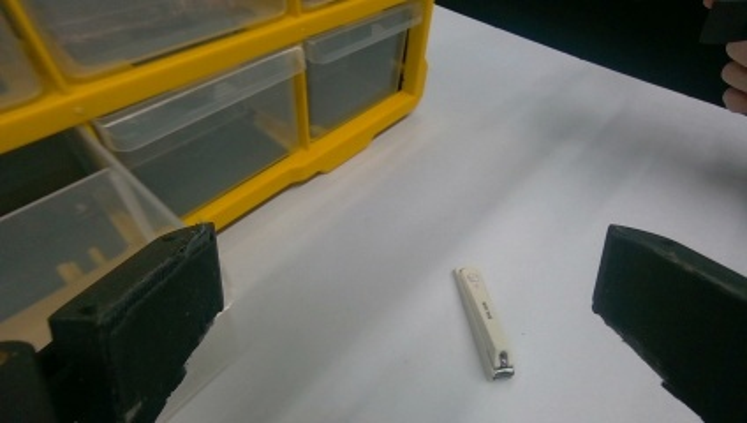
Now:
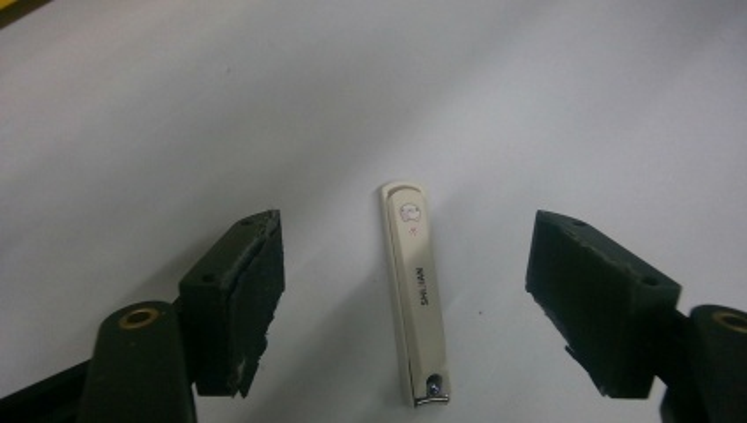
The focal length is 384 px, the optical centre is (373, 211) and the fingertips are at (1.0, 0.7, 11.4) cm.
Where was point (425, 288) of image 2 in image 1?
[489, 311]
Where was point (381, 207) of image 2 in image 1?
[455, 278]
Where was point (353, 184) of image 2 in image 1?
[433, 273]
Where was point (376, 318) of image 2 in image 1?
[462, 334]
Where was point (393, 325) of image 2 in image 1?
[473, 338]
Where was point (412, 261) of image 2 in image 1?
[479, 299]
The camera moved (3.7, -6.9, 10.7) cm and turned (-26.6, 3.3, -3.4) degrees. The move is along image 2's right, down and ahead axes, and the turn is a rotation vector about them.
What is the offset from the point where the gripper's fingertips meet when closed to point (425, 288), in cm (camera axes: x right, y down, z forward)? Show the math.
Match in image 1: (489, 311)
Lens distortion: small
Corrected for the turn = (489, 311) rotated by (26.6, -3.3, 3.4) degrees = (463, 135)
Shift in y = 135 - 288 = -153 px
Pixels from centre = 135 - 211 = -76 px
Depth = (focal length * move down - pixels from centre * move ahead) / shift = (384 * (-6.9) - (-76) * 10.7) / (-153) = (-2649.6 - (-813.2)) / (-153) = -1836.4 / (-153) = 12.0 cm
Right of the camera = (x - centre x) * depth / focal length = (425 - 373) * 12.0 / 384 = 1.6 cm
Down from the camera = (y - centre y) * depth / focal length = (288 - 211) * 12.0 / 384 = 2.4 cm
Offset = (right, down, depth) - fingertips = (1.6, 2.4, 12.0) - (1.0, 0.7, 11.4) = (0.6, 1.7, 0.6) cm
Between the fingers? maybe
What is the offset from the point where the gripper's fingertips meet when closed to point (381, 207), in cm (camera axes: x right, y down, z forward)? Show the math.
Match in image 1: (455, 278)
Lens distortion: small
Corrected for the turn = (455, 278) rotated by (26.6, -3.3, 3.4) degrees = (435, 100)
Shift in y = 100 - 207 = -107 px
Pixels from centre = 100 - 211 = -111 px
Depth = (focal length * move down - pixels from centre * move ahead) / shift = (384 * (-6.9) - (-111) * 10.7) / (-107) = (-2649.6 - (-1187.7)) / (-107) = -1461.9 / (-107) = 13.7 cm
Right of the camera = (x - centre x) * depth / focal length = (381 - 373) * 13.7 / 384 = 0.3 cm
Down from the camera = (y - centre y) * depth / focal length = (207 - 211) * 13.7 / 384 = -0.1 cm
Offset = (right, down, depth) - fingertips = (0.3, -0.1, 13.7) - (1.0, 0.7, 11.4) = (-0.7, -0.8, 2.3) cm
Between the fingers? no
